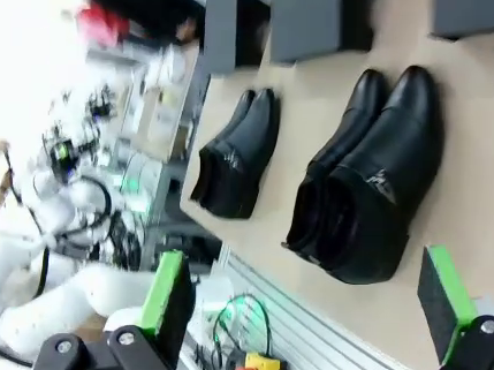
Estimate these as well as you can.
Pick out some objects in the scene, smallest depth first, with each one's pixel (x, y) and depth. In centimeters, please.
- black leather shoe: [377, 190], 44.4 cm
- black leather shoe: [366, 100], 54.4 cm
- black leather shoe: [241, 159], 78.3 cm
- black leather shoe: [204, 188], 82.2 cm

